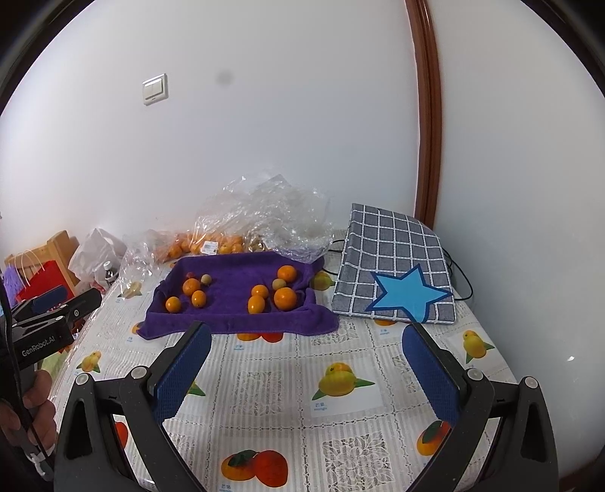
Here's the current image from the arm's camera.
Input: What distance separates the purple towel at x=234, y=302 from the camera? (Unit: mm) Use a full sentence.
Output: The camera's distance to the purple towel at x=234, y=302 comes out to 449mm.
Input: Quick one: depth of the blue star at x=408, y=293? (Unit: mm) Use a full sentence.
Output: The z-distance from the camera to the blue star at x=408, y=293 is 413mm.
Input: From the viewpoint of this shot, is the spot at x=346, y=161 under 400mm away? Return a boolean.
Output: False
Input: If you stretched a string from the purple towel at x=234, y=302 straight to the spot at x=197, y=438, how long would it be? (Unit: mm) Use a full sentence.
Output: The estimated distance from the spot at x=197, y=438 to the purple towel at x=234, y=302 is 279mm.
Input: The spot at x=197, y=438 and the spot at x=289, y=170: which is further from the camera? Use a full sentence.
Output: Ranking the spot at x=197, y=438 and the spot at x=289, y=170 by depth, the farther comes out as the spot at x=289, y=170.
